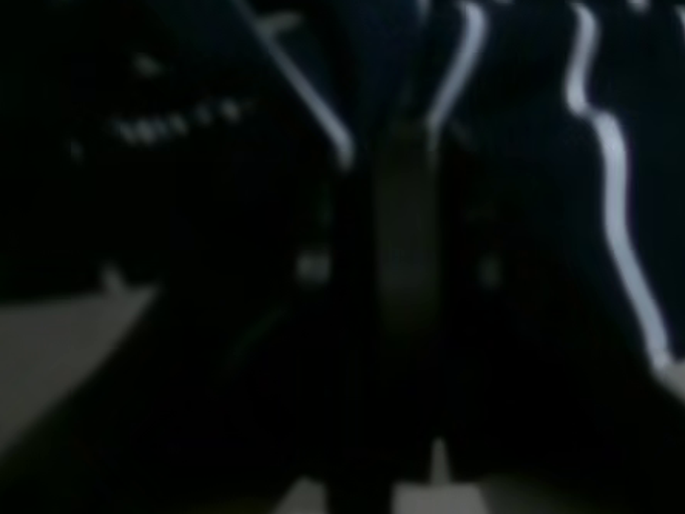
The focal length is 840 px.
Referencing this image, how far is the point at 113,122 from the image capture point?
0.150 meters

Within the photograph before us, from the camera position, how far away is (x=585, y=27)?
0.490 feet

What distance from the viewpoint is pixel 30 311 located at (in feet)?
0.552

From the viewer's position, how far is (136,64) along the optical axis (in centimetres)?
14.7

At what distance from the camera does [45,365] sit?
17.4cm
